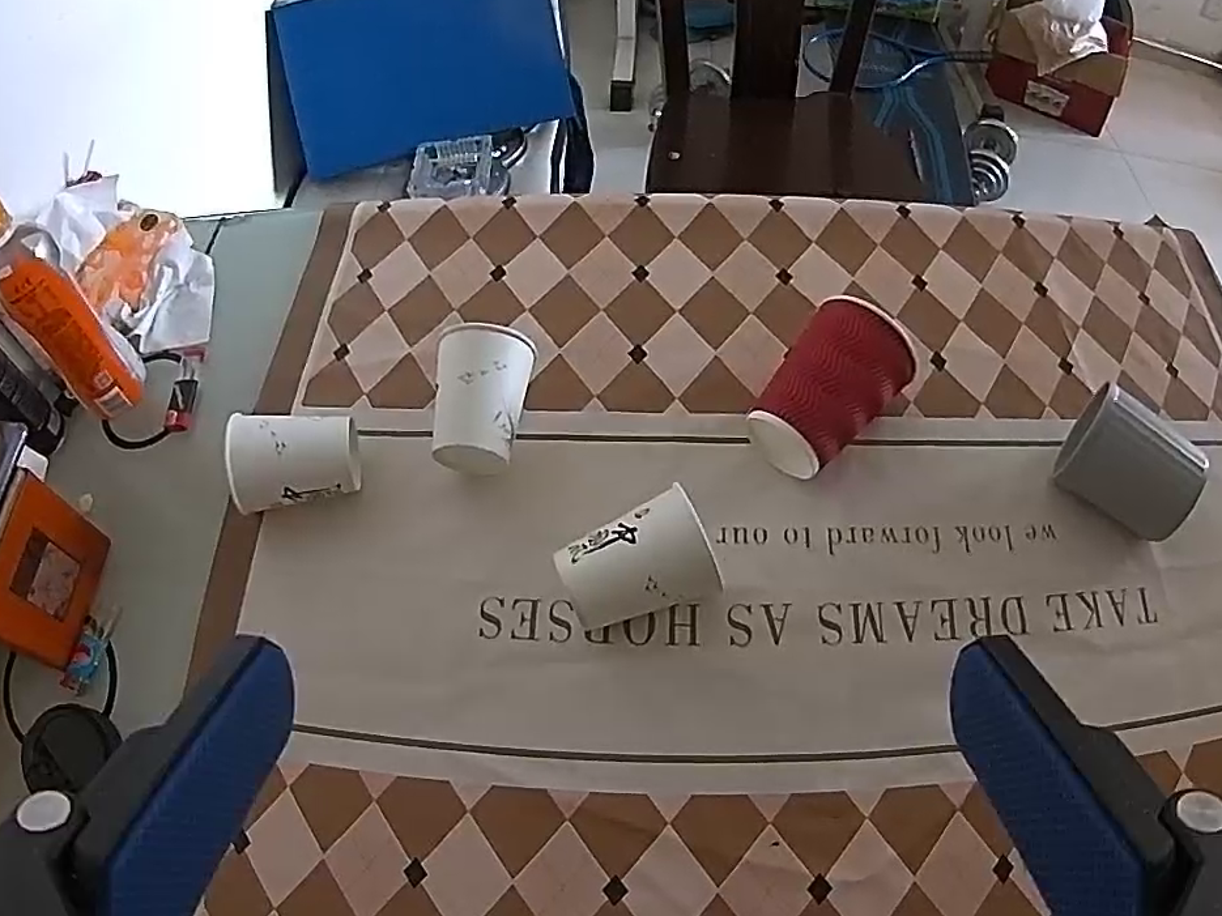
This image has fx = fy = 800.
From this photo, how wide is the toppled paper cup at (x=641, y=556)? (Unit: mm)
Around 62 mm across.
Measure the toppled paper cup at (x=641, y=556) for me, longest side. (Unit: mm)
around 91 mm
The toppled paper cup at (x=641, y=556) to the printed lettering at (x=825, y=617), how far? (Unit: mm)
They're about 139 mm apart.
